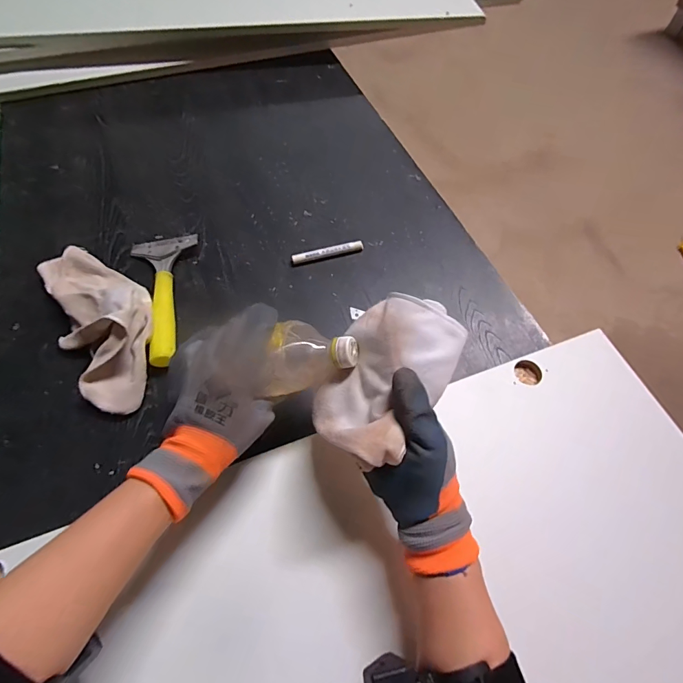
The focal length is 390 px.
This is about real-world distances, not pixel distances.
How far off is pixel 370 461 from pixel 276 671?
0.21 m

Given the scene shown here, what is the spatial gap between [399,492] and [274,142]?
66.0cm

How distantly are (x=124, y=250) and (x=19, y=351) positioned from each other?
0.19 metres

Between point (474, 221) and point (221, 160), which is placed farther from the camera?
point (474, 221)

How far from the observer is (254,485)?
0.42 m

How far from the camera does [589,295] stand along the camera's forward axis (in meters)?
1.59

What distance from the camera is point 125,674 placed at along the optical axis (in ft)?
1.18

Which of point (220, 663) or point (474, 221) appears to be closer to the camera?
point (220, 663)

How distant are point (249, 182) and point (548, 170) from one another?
61.21 inches

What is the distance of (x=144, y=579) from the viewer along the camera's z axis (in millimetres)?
390

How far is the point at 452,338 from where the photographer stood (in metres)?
0.34

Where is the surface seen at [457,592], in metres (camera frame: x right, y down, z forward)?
(0.088, 0.187, 0.298)

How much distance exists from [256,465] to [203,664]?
0.17 m

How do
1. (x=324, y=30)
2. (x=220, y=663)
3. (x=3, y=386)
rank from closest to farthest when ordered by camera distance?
(x=220, y=663) → (x=3, y=386) → (x=324, y=30)

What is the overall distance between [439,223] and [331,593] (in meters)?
0.53

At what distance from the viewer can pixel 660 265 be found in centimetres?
174.1

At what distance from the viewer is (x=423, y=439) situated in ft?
1.02

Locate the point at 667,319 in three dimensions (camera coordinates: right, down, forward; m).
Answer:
(1.271, -0.087, 1.446)

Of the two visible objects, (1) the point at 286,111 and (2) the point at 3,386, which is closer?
(2) the point at 3,386

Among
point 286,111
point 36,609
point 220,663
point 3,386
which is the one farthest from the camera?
point 286,111

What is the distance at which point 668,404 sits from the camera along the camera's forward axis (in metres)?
1.43

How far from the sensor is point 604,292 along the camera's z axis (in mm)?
1594

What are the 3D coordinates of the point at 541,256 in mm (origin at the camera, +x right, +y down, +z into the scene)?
(895, -379, 1678)
